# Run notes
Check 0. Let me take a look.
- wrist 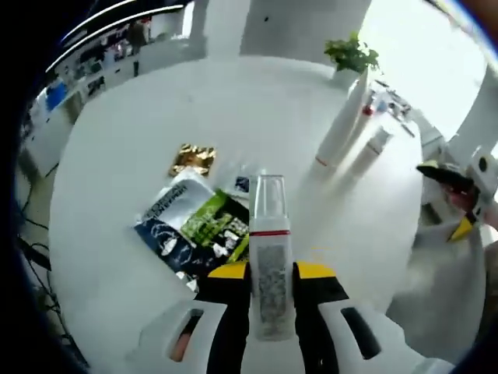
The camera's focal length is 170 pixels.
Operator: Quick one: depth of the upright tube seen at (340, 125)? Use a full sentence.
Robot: Measured from the camera, the upright tube seen at (340, 125) is 0.178 m away.
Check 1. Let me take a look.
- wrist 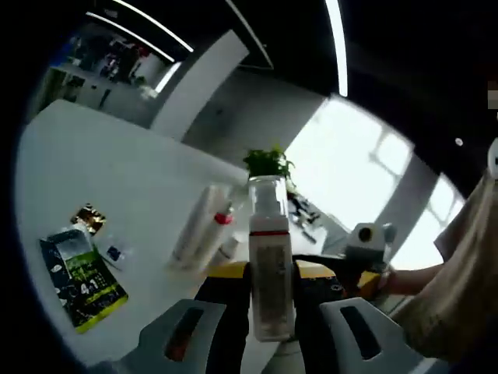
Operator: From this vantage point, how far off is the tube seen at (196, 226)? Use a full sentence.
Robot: The tube seen at (196, 226) is at a depth of 0.228 m.
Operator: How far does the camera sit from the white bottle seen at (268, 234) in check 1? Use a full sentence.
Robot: The z-distance from the camera to the white bottle seen at (268, 234) in check 1 is 0.104 m.
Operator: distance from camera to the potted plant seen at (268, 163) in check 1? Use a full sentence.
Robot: Looking through the camera, the potted plant seen at (268, 163) in check 1 is about 1.047 m away.
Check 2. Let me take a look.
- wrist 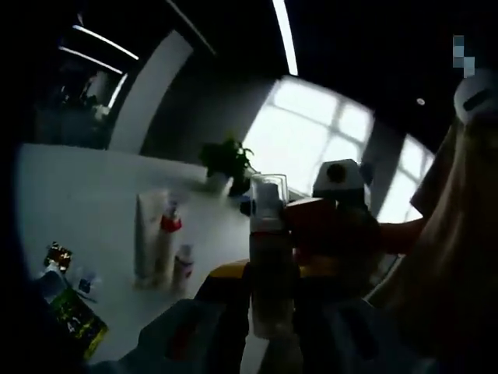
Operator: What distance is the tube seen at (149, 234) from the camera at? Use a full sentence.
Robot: The tube seen at (149, 234) lies at roughly 0.188 m from the camera.
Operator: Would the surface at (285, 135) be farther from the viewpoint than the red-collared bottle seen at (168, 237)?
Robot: Yes.
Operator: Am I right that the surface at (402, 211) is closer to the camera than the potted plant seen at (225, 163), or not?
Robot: No.
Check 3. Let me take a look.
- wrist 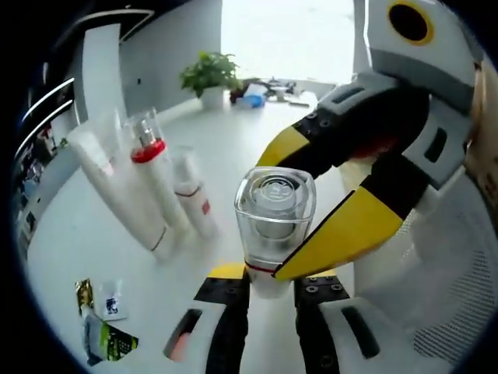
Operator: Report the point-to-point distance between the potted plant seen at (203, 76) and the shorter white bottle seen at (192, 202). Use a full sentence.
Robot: Taking depth into account, the potted plant seen at (203, 76) and the shorter white bottle seen at (192, 202) are 0.827 m apart.
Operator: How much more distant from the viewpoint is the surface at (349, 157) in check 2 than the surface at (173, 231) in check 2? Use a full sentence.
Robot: With the surface at (173, 231) in check 2 set to zero depth, the surface at (349, 157) in check 2 sits at 1.920 m.
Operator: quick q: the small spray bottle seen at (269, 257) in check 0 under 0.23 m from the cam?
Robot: Yes.
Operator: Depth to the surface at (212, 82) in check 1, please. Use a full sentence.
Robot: The image puts the surface at (212, 82) in check 1 at a depth of 2.236 m.
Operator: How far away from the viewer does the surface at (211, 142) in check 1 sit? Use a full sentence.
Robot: The estimated depth of the surface at (211, 142) in check 1 from the camera is 2.941 m.
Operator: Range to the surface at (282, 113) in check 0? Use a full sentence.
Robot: From where the picture was taken, the surface at (282, 113) in check 0 is about 0.361 m away.
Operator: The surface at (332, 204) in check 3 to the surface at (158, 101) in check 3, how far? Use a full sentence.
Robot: The segment joining the surface at (332, 204) in check 3 and the surface at (158, 101) in check 3 has a length of 3.006 m.
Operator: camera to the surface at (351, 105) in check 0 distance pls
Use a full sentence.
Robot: The distance between the lens and the surface at (351, 105) in check 0 is 0.151 m.
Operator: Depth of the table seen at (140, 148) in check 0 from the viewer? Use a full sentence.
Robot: The image puts the table seen at (140, 148) in check 0 at a depth of 0.228 m.
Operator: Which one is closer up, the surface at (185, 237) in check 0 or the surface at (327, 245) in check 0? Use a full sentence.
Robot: Comparing the surface at (185, 237) in check 0 and the surface at (327, 245) in check 0, the smaller distance from the camera belongs to the surface at (185, 237) in check 0.
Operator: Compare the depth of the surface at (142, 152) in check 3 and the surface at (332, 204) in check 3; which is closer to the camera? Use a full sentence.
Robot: Looking at the surface at (142, 152) in check 3 and the surface at (332, 204) in check 3, what sits nearer the lens is the surface at (142, 152) in check 3.
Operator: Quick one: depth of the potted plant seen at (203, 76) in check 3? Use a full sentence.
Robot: The z-distance from the camera to the potted plant seen at (203, 76) in check 3 is 0.661 m.
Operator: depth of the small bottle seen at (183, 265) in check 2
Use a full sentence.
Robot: The small bottle seen at (183, 265) in check 2 has a depth from the camera of 0.223 m.
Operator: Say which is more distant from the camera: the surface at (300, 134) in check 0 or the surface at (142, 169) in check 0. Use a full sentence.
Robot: Of the surface at (300, 134) in check 0 and the surface at (142, 169) in check 0, the more remote from the camera is the surface at (300, 134) in check 0.
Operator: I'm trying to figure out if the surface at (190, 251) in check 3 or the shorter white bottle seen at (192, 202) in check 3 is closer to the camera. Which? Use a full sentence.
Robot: The surface at (190, 251) in check 3 and the shorter white bottle seen at (192, 202) in check 3 differ in depth, and the closer of them is the shorter white bottle seen at (192, 202) in check 3.
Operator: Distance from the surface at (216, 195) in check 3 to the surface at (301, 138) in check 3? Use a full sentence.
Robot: The real-world distance between the surface at (301, 138) in check 3 and the surface at (216, 195) in check 3 is approximately 0.223 m.
